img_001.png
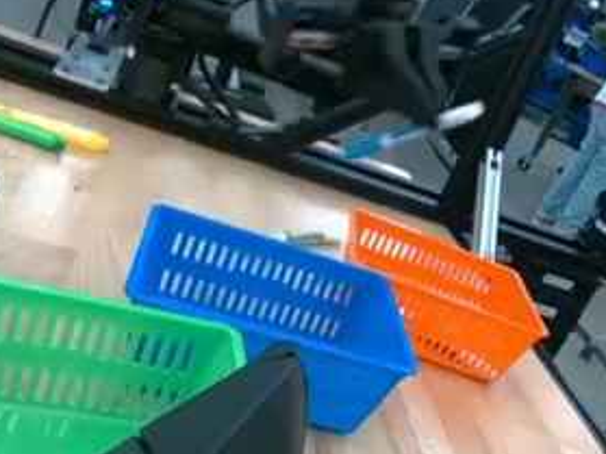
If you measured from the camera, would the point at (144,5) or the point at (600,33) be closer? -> The point at (144,5).
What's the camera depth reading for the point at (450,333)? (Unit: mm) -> Around 480 millimetres.
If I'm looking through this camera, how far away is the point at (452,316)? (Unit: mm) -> Around 474 millimetres.
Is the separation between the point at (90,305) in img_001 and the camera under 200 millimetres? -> No.
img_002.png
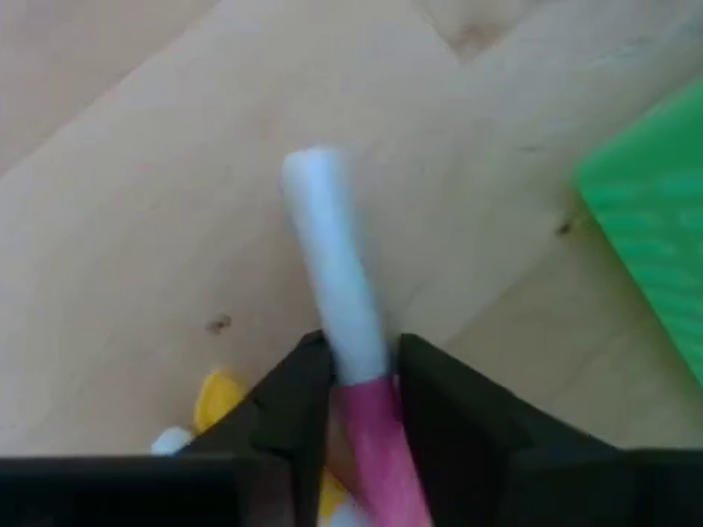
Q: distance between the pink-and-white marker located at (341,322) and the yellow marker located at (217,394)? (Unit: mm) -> Around 32 millimetres.
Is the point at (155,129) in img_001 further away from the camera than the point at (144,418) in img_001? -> Yes.
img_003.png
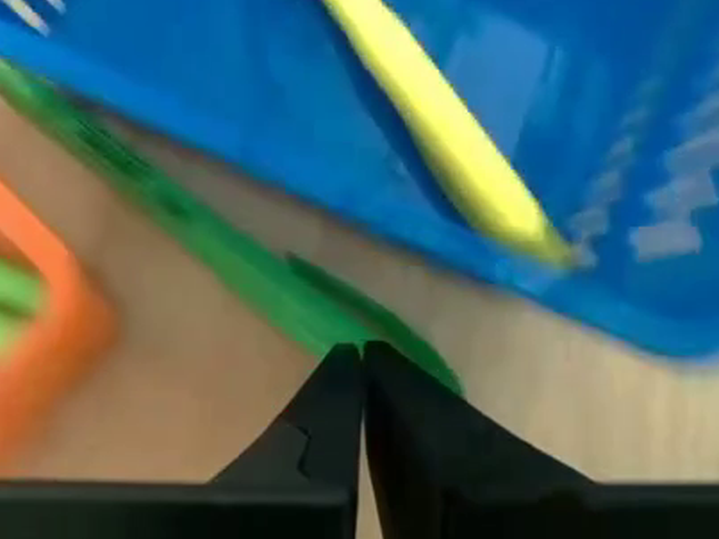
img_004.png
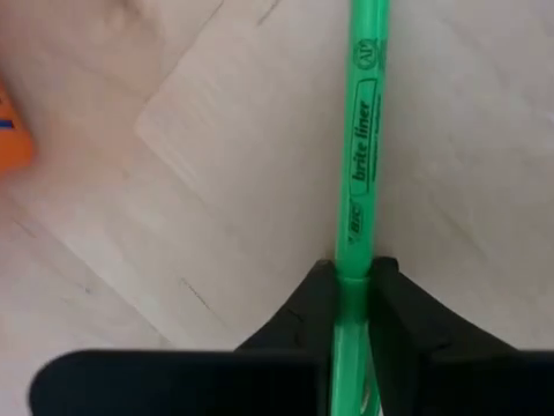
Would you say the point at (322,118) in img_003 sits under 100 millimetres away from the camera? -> No.
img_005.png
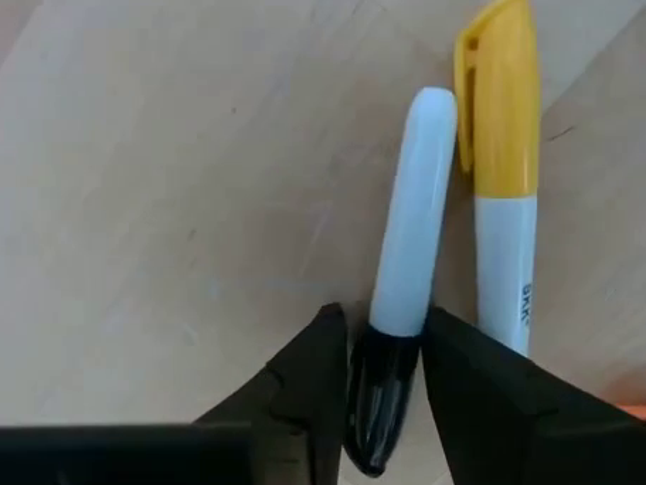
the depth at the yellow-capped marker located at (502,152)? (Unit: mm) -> Around 79 millimetres.
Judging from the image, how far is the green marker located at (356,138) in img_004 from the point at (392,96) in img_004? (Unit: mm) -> Around 16 millimetres.
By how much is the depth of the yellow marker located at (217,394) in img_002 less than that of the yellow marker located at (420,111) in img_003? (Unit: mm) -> 22 millimetres.
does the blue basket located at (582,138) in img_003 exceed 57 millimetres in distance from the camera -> Yes.
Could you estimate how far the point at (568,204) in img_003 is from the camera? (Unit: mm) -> Around 131 millimetres.
